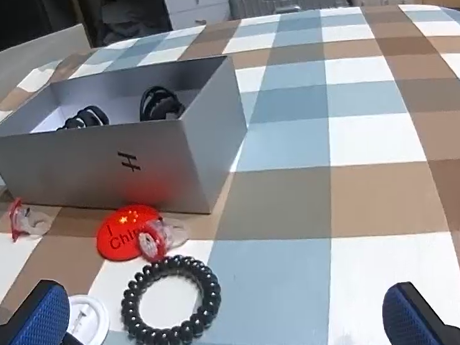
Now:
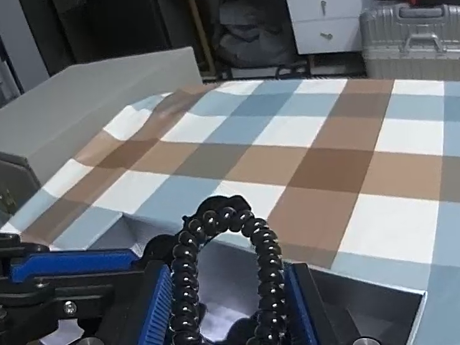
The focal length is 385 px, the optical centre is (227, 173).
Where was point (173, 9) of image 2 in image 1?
[59, 14]
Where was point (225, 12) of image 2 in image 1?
[106, 13]
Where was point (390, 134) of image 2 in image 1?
[233, 45]
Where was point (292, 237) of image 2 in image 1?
hidden
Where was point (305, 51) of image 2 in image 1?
hidden
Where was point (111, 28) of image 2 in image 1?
[2, 39]
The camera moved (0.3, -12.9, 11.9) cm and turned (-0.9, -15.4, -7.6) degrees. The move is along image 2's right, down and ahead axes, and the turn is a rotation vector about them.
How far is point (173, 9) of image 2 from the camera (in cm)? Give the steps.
Same point in image 1: (59, 14)
Lens distortion: too large to triangulate
Depth by eye ~ 193.2 cm
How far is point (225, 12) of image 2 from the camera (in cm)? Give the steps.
Same point in image 1: (106, 13)
Lens distortion: too large to triangulate
Depth by eye ~ 190.6 cm
